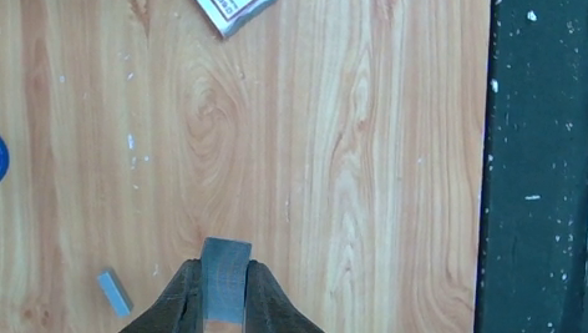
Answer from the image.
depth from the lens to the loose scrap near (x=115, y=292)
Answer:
The loose scrap near (x=115, y=292) sits about 30.6 centimeters away.
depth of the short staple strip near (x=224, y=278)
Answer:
The short staple strip near (x=224, y=278) sits about 13.9 centimeters away.
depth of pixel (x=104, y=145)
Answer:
Pixel (x=104, y=145) sits about 31.2 centimeters away.
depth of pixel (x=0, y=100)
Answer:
Pixel (x=0, y=100) sits about 30.3 centimeters away.
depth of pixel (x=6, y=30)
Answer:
Pixel (x=6, y=30) sits about 30.2 centimeters away.
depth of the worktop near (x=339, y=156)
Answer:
The worktop near (x=339, y=156) sits about 33.0 centimeters away.
